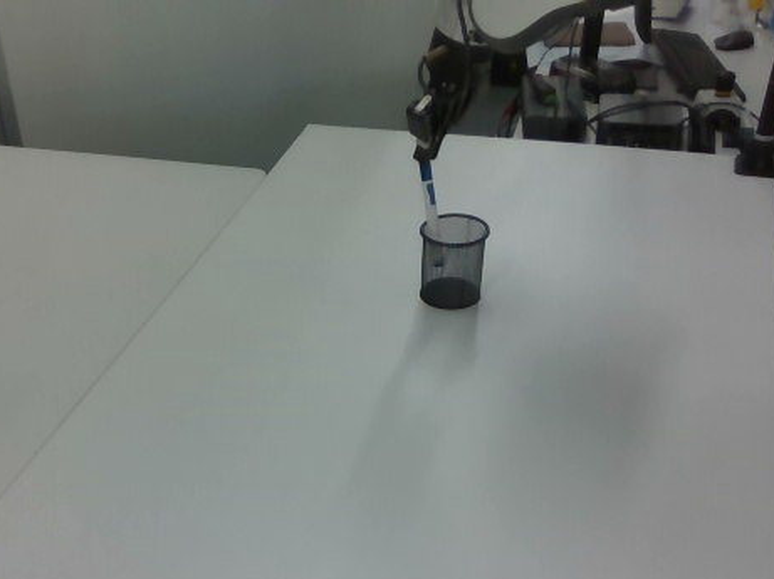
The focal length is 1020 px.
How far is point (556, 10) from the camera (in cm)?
99.2
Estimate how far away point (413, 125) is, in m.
1.258
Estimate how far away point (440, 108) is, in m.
1.251
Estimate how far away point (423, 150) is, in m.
1.304
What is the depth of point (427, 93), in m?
1.236
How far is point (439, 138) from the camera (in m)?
1.314
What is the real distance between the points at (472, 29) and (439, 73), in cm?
7.1
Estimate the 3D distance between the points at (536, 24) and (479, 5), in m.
0.062
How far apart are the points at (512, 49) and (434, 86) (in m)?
0.185
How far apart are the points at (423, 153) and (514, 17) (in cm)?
30.5
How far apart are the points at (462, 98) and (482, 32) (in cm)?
21.3
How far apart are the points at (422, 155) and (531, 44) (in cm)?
28.7
